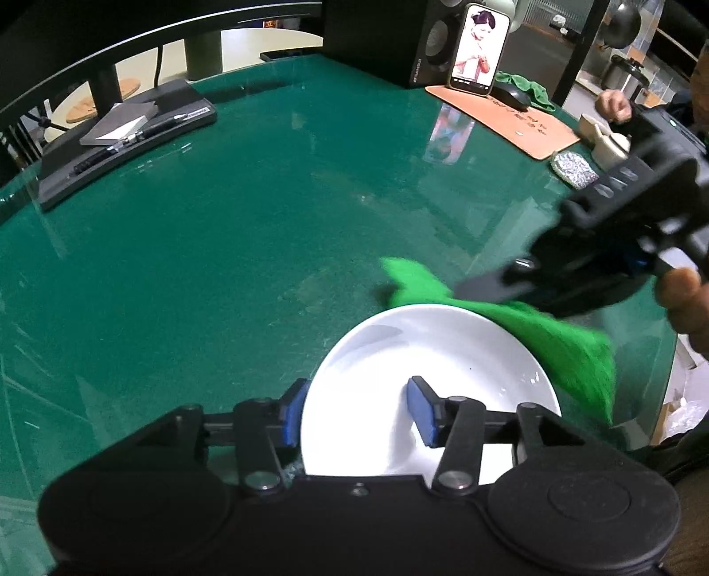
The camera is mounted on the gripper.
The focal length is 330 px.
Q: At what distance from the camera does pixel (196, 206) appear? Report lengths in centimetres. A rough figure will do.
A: Approximately 23 centimetres.
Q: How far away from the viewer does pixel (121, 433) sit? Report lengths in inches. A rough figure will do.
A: I'd say 6 inches.
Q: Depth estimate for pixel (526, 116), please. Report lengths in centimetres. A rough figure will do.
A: Its depth is about 42 centimetres.
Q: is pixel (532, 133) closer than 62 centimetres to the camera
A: Yep.
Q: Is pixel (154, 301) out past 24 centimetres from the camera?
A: Nope.
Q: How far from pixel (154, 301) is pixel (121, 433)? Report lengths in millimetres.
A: Looks like 89 millimetres.
